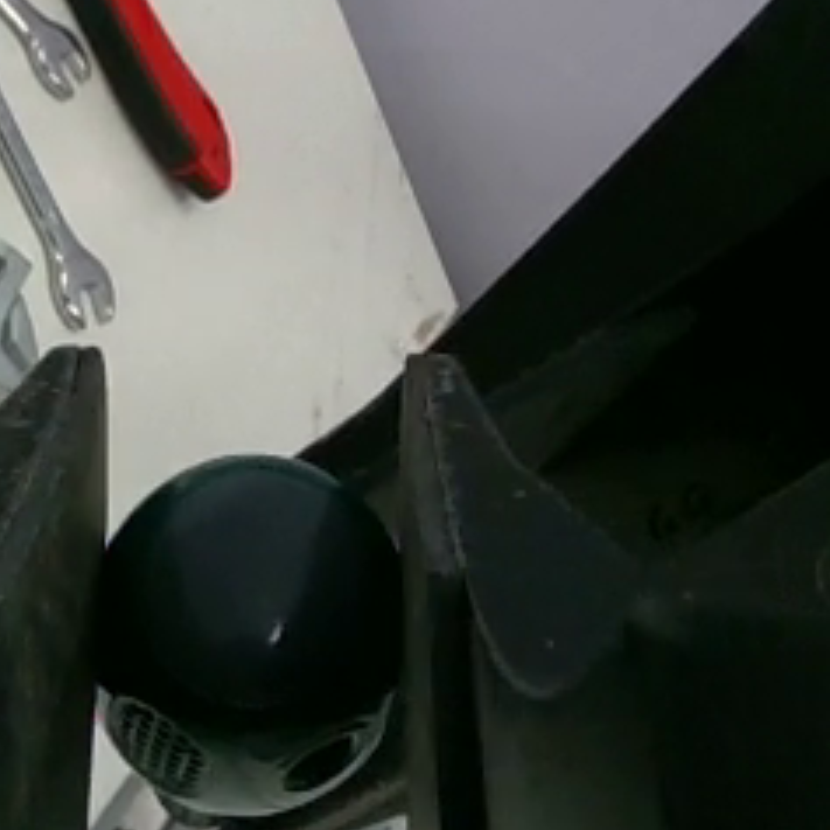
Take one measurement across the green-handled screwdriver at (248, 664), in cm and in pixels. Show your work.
Actual span ≈ 3.6 cm
Edges: (248, 457), (248, 817)
Span in the image = 817 − 457 = 360 px
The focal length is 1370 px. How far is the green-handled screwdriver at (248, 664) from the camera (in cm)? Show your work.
Distance from the camera = focal length × actual span / span in the image = 1370 × 3.6 / 360 = 13.7 cm
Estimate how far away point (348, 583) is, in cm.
13.4
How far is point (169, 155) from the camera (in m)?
0.555
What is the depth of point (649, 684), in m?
0.042
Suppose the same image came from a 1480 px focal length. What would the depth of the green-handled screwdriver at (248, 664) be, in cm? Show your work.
Distance from the camera = focal length × actual span / span in the image = 1480 × 3.6 / 360 = 14.8 cm
